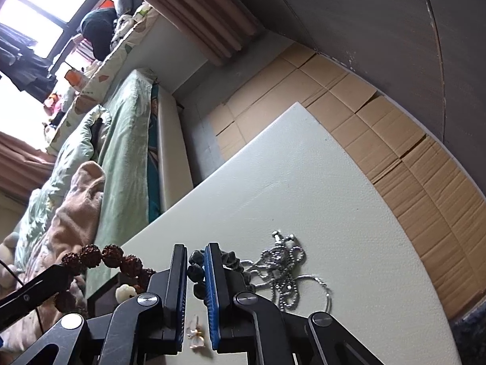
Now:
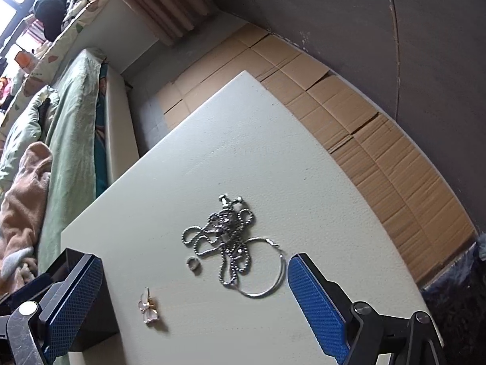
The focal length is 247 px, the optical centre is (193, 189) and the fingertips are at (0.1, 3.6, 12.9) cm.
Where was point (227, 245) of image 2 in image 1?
[277, 281]
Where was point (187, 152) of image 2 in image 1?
[241, 185]
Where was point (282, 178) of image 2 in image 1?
[333, 217]
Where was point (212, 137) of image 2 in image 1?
[266, 171]
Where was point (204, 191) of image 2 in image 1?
[257, 225]
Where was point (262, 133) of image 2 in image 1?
[315, 169]
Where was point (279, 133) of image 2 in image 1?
[330, 170]
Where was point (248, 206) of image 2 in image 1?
[300, 244]
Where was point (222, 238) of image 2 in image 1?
[273, 274]
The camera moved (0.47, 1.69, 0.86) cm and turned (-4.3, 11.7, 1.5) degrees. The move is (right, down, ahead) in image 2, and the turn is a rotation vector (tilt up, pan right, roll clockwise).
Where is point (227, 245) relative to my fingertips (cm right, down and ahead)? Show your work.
Match in image 1: (277, 281)
Lens distortion: too large to triangulate
Depth ≈ 22.1 cm
Right of the camera ≈ 3.1 cm
Down from the camera ≈ 5.2 cm
From the fingertips = (right, down, depth) - fingertips = (3.1, 5.2, 22.1) - (0.1, 3.6, 12.9) = (3.0, 1.6, 9.2) cm
Between the fingers? no
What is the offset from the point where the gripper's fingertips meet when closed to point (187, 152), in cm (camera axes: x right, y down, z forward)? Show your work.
Match in image 1: (241, 185)
Lens distortion: small
Corrected for the turn = (241, 185) rotated by (4.3, -11.7, -1.5) degrees = (190, 166)
Disparity in y = 166 - 152 = 14 px
Pixels from centre = 166 - 189 = -23 px
Depth = (focal length * move down - pixels from centre * move ahead) / disparity = (247 * 1.69 - (-23) * 0.86) / 14 = (417.43 - (-19.78)) / 14 = 437.21 / 14 = 31.2 cm
Right of the camera = (x - centre x) * depth / focal length = (187 - 193) * 31.2 / 247 = -0.8 cm
Down from the camera = (y - centre y) * depth / focal length = (152 - 189) * 31.2 / 247 = -4.7 cm
From the fingertips = (right, down, depth) - fingertips = (-0.8, -4.7, 31.2) - (0.1, 3.6, 12.9) = (-0.9, -8.3, 18.3) cm
Between the fingers? no
